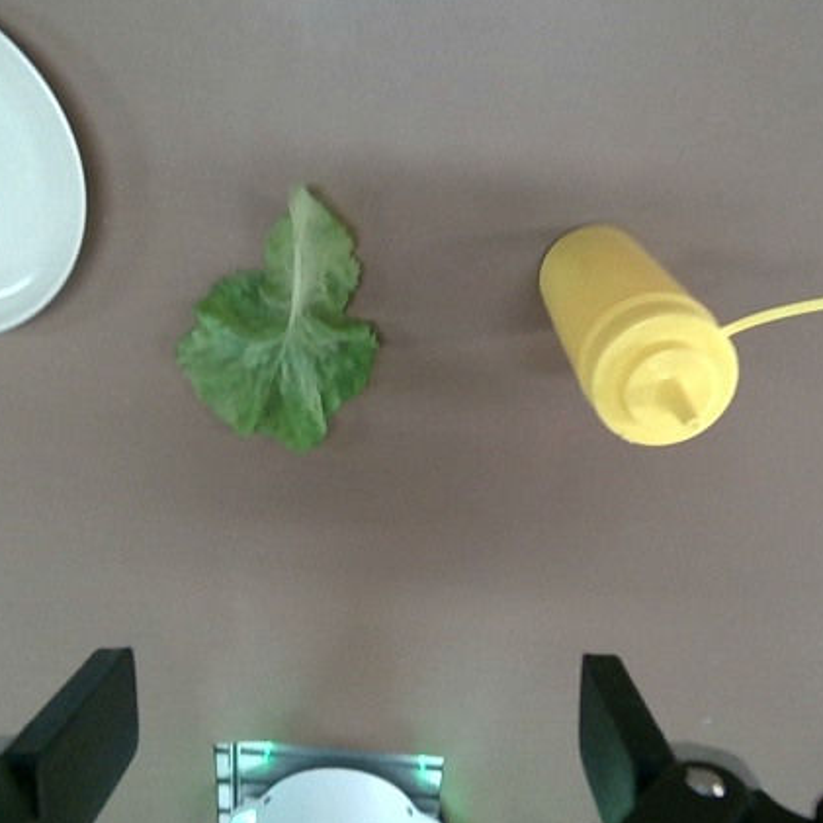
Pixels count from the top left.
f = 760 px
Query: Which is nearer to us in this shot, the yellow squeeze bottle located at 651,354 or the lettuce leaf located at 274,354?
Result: The yellow squeeze bottle is closest.
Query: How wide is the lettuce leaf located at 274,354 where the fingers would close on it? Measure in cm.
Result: Maybe 11.0 cm.
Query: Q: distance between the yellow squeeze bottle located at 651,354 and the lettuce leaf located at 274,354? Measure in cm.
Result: About 24.9 cm, straight-line.
